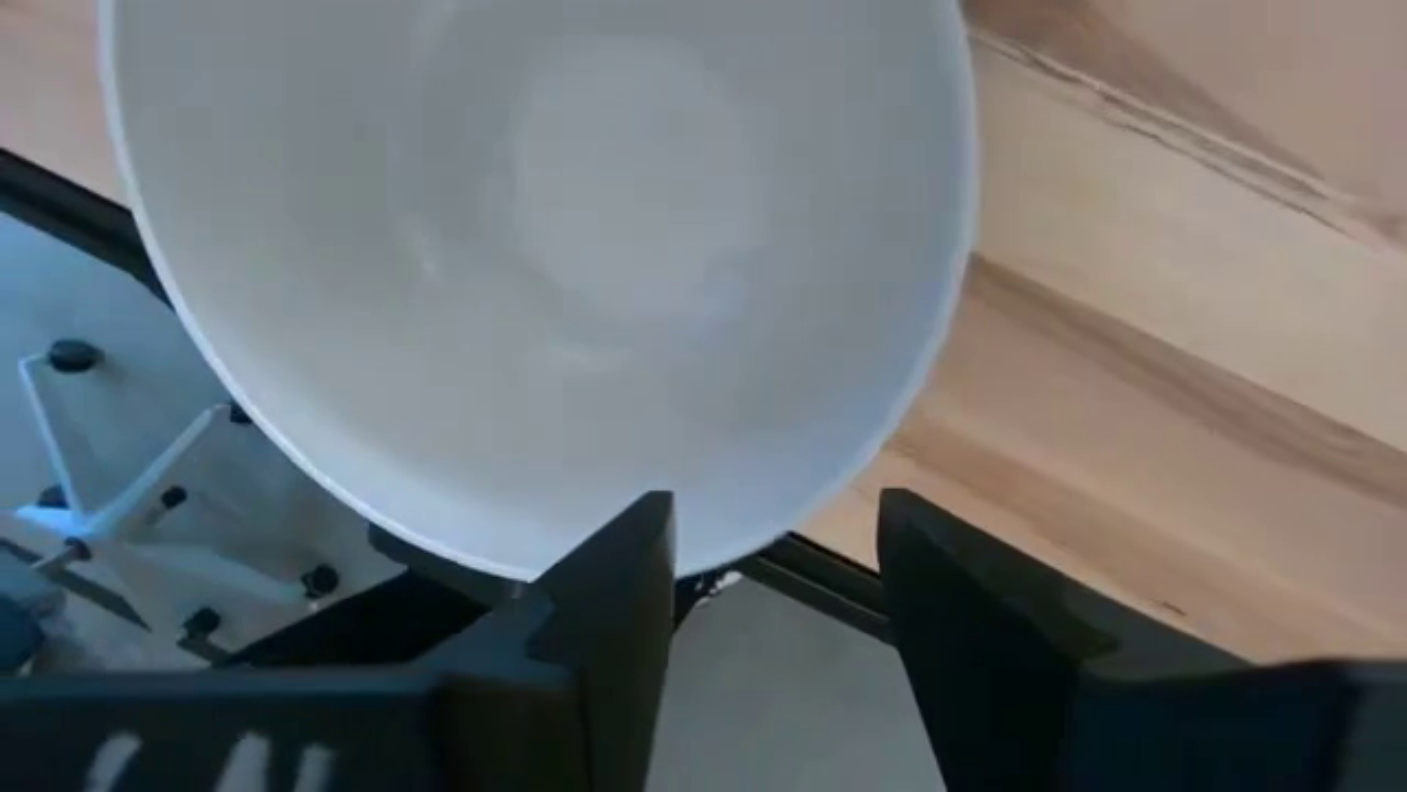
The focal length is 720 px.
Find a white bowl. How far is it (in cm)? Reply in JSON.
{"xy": [559, 232], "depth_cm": 18.7}
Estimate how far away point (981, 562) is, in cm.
7.9
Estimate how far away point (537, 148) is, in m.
0.180
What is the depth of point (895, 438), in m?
0.200
